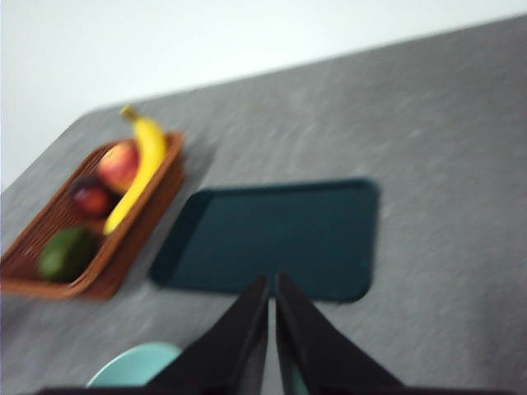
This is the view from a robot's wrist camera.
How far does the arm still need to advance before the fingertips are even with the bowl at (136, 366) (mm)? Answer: Looks like 149 mm.
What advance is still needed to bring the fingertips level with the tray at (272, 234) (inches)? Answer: 11.2 in more.
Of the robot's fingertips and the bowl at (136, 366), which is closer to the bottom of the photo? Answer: The bowl at (136, 366) is nearer the bottom of the photo than the robot's fingertips.
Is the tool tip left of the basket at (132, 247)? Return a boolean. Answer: False
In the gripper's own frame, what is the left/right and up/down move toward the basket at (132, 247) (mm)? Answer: You'd move 178 mm left and 162 mm down.
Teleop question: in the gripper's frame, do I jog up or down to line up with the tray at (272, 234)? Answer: It's down in the gripper's frame.
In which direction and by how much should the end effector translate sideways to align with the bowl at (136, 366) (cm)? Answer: Best guess: 11.9 cm left.
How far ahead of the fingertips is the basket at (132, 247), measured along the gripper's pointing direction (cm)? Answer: Roughly 31.9 cm ahead of the tips.
